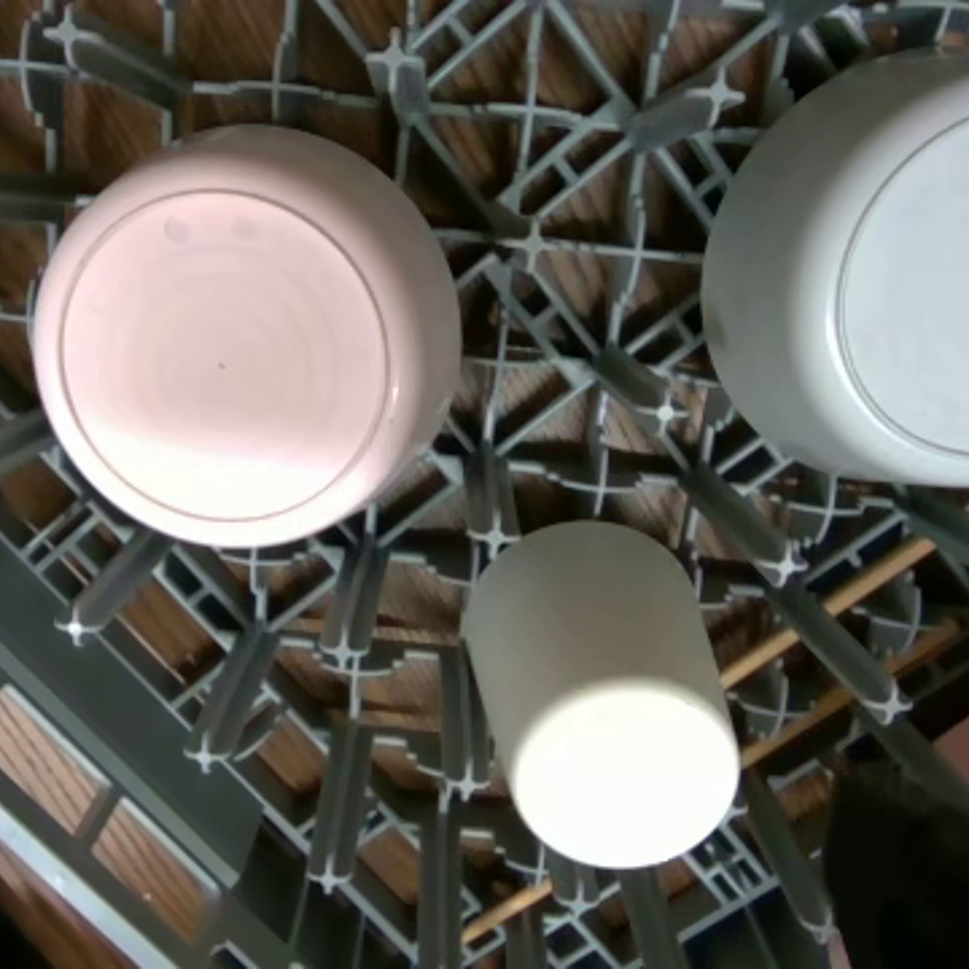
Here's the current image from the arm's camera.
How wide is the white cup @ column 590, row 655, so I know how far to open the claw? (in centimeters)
6.0 cm.
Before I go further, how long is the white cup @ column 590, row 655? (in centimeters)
9.9 cm.
